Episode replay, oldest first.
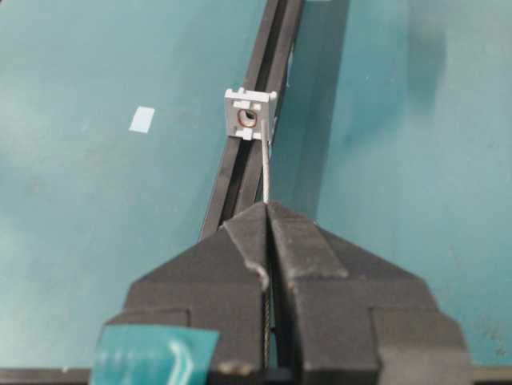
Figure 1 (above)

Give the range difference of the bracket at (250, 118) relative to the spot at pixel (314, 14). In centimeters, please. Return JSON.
{"result_cm": -11.1}
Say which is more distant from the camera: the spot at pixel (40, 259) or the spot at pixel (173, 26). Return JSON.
{"result": "spot at pixel (173, 26)"}
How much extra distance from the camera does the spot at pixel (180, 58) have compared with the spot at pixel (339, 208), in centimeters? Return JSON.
{"result_cm": 5.7}
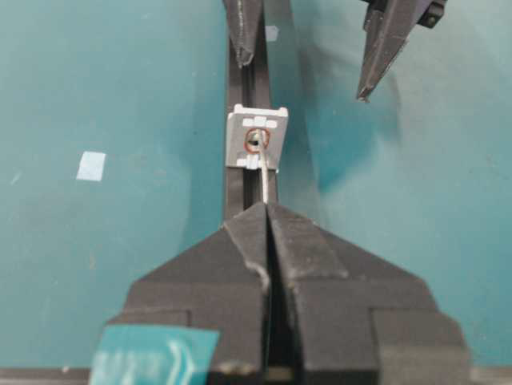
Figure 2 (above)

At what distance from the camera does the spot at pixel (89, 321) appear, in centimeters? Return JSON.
{"result_cm": 19.0}
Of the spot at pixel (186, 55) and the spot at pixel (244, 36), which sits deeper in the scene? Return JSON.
{"result": "spot at pixel (186, 55)"}
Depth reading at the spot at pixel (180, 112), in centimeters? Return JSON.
{"result_cm": 27.3}
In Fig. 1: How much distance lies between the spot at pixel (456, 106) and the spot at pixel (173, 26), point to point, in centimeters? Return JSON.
{"result_cm": 18.2}
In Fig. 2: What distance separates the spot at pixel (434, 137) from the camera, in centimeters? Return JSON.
{"result_cm": 29.0}
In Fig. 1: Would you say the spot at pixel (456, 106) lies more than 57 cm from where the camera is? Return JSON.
{"result": false}
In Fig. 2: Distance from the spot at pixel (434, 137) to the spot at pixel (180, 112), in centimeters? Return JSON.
{"result_cm": 14.1}
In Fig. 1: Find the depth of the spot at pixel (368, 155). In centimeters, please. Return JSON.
{"result_cm": 28.0}
